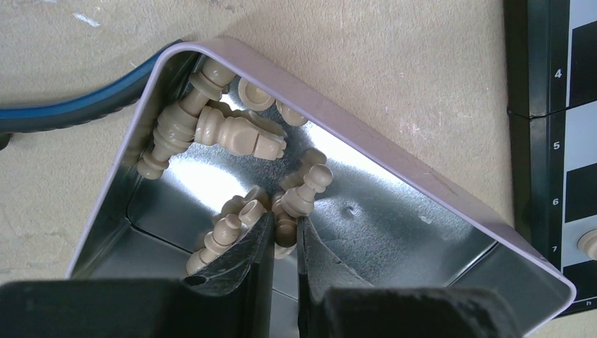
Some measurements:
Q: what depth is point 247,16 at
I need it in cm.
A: About 12.6 cm.
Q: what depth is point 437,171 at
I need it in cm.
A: About 15.9 cm.
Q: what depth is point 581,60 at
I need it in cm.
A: About 12.1 cm.
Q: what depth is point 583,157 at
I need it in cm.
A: About 14.0 cm.
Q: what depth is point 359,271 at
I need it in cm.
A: About 18.6 cm.
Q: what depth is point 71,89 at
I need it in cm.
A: About 13.6 cm.
